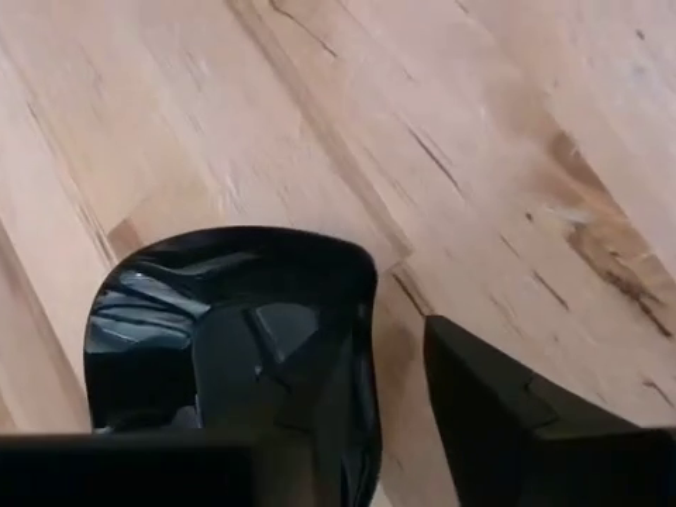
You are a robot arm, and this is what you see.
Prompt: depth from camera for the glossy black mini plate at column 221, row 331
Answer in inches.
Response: 4 inches.

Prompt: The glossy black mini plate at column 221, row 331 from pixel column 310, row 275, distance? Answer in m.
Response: 0.03 meters.

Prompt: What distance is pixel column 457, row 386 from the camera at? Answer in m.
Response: 0.08 meters.

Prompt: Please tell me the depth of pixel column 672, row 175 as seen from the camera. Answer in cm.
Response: 9 centimeters.

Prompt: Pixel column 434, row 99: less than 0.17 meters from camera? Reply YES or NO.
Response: YES.

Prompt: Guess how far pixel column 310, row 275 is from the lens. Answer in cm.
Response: 11 centimeters.

